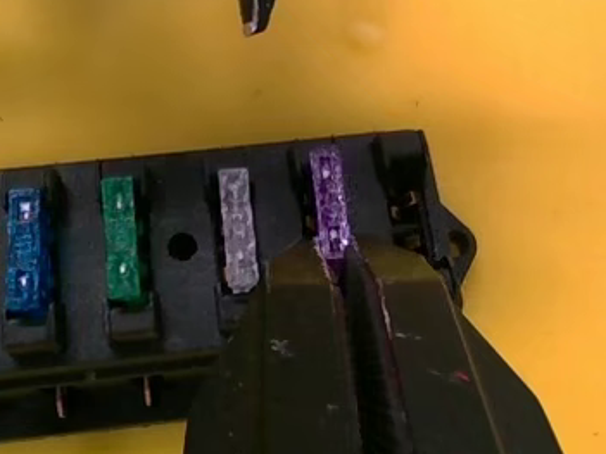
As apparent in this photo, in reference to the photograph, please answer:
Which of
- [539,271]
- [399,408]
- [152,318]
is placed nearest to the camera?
[399,408]

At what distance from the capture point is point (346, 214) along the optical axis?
110 mm

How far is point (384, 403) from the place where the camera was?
0.066 meters

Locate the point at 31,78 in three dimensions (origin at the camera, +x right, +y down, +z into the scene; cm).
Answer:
(-5.9, -3.2, 14.2)

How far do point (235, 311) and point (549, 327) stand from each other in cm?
6.4

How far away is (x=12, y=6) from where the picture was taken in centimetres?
14.7

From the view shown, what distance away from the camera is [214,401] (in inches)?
2.60

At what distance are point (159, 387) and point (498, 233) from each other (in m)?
0.073

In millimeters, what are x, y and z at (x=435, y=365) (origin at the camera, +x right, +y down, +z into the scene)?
(13, 14, 68)

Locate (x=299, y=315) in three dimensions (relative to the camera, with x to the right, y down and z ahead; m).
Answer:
(0.000, 0.010, 0.074)

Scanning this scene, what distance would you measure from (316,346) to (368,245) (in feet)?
0.108

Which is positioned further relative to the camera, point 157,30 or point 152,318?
point 157,30

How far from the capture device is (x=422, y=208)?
0.392ft

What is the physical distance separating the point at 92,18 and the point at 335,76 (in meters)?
0.056

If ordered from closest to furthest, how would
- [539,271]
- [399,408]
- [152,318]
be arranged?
[399,408]
[152,318]
[539,271]

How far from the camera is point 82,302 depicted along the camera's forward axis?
108 millimetres

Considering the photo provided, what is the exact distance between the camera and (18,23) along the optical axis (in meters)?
0.145

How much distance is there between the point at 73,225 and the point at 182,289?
22 millimetres

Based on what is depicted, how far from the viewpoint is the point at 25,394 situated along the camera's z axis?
11.5cm

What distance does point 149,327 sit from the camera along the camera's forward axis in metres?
0.105

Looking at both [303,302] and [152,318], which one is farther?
[152,318]

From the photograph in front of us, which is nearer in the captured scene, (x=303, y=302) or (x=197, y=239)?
(x=303, y=302)
